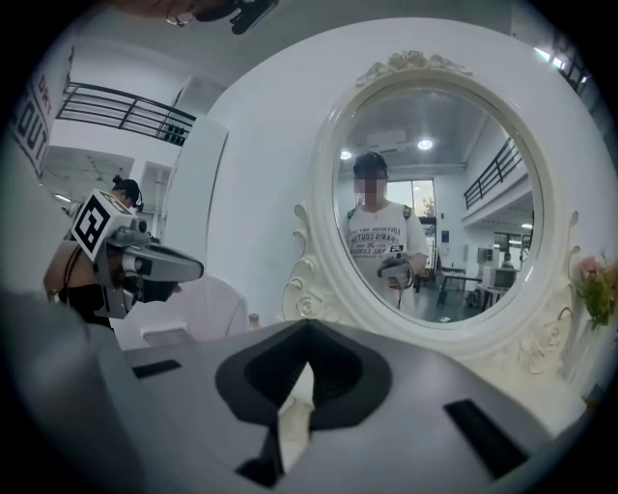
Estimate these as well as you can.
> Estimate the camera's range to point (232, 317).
48.8 cm
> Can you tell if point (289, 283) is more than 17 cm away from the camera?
yes
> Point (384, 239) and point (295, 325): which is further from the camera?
point (384, 239)
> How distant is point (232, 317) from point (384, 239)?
57.3 cm
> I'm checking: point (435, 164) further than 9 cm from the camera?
yes
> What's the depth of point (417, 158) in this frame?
23.9 cm
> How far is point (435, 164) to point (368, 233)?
20.6 cm
